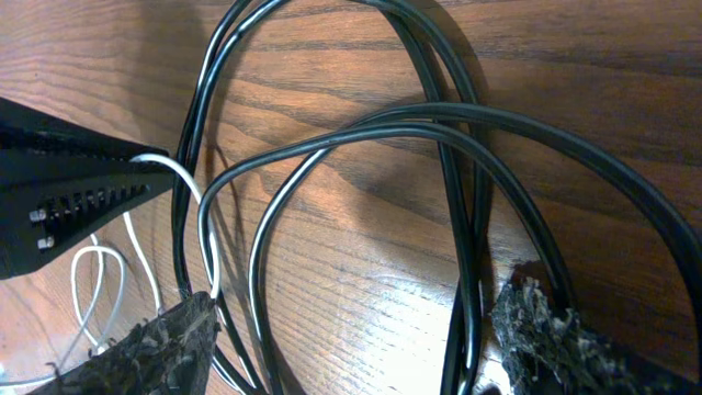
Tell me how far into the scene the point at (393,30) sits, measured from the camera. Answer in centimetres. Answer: Around 11.1 cm.
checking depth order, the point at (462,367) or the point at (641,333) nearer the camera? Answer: The point at (641,333).
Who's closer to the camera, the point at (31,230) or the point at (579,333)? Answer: The point at (579,333).
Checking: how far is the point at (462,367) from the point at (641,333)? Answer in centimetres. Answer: Around 4.5 cm.
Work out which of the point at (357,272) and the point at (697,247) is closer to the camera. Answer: The point at (697,247).
